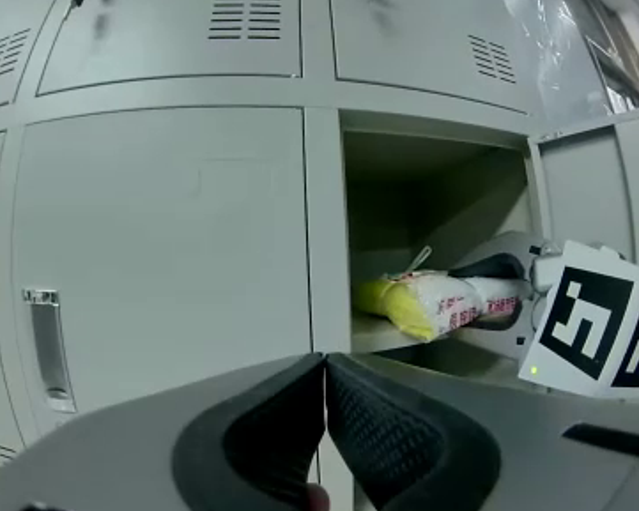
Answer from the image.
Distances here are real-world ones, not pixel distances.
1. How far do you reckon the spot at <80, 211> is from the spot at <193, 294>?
11.3 centimetres
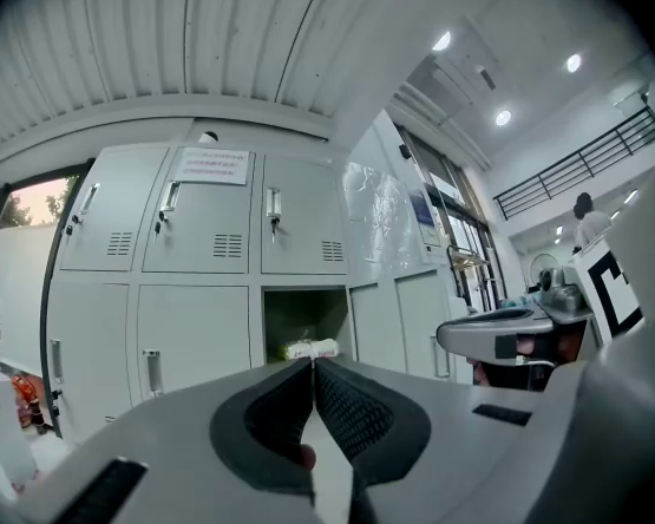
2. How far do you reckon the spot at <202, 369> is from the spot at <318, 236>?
44.5 centimetres
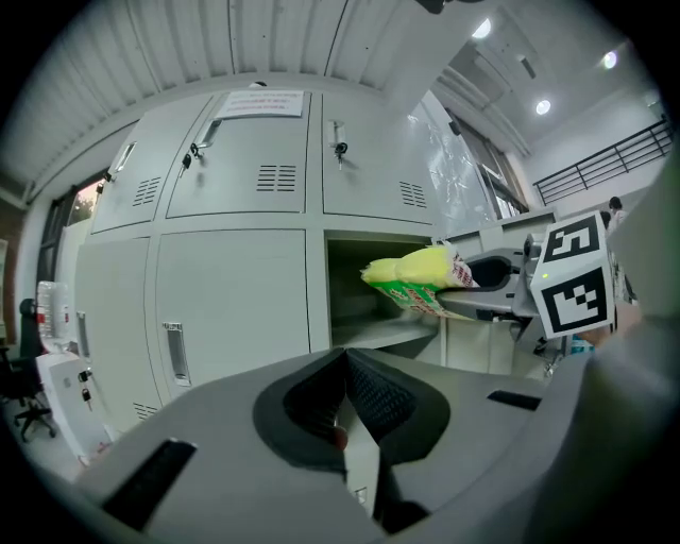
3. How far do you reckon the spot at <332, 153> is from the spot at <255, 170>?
15.4 centimetres
